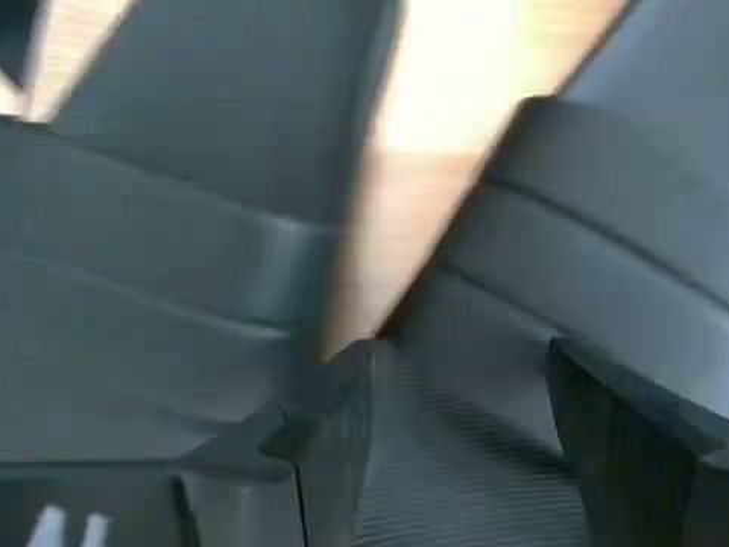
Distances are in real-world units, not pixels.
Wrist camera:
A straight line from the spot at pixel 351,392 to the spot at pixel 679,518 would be 1.9 inches long.
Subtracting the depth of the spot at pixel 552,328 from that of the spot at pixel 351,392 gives -1.8 inches.
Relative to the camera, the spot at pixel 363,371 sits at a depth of 3.5 inches.
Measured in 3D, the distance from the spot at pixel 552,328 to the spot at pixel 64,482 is 4.5 inches.
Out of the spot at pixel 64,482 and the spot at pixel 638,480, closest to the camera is the spot at pixel 64,482.
